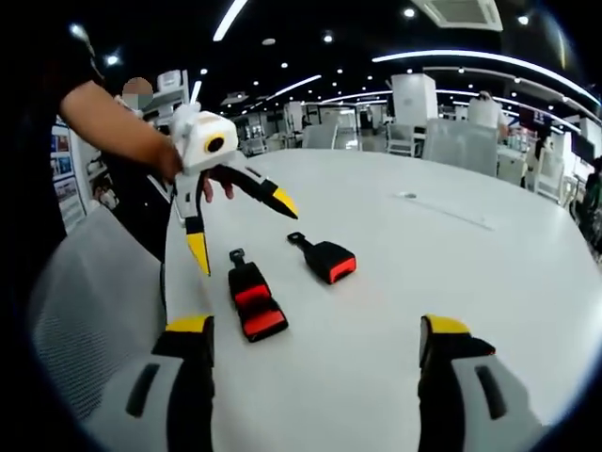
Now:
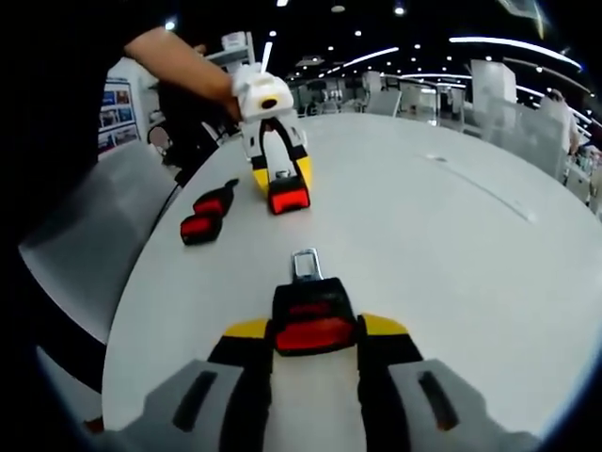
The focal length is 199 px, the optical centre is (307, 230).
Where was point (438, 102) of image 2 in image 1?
[358, 121]
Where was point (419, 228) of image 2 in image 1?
[437, 260]
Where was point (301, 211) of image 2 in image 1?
[348, 272]
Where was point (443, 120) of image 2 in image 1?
[364, 138]
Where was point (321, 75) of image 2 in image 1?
[244, 112]
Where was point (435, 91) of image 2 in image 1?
[353, 111]
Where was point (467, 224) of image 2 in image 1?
[460, 245]
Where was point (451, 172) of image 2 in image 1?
[424, 203]
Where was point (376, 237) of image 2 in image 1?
[419, 277]
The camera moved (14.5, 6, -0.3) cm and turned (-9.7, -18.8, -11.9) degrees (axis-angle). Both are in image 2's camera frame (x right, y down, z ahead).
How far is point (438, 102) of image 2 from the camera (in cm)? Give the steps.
Match in image 1: (358, 121)
Lens distortion: too large to triangulate
Estimated depth: about 410.3 cm
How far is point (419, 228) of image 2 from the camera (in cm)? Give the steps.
Match in image 1: (437, 260)
Lens distortion: too large to triangulate
Estimated depth: about 19.6 cm
